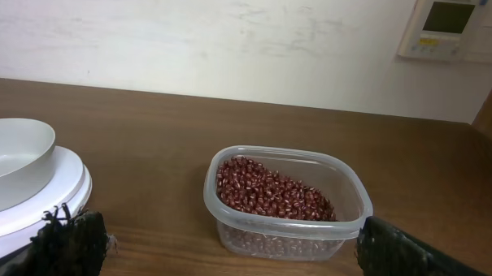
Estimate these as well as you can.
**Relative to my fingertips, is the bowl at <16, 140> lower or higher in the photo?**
higher

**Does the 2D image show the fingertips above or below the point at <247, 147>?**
below

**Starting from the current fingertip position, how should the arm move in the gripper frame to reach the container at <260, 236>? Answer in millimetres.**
right by 22, down by 119 and forward by 109

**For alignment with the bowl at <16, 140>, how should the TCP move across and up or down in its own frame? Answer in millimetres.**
left by 258 and down by 66

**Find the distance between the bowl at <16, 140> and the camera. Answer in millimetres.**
306

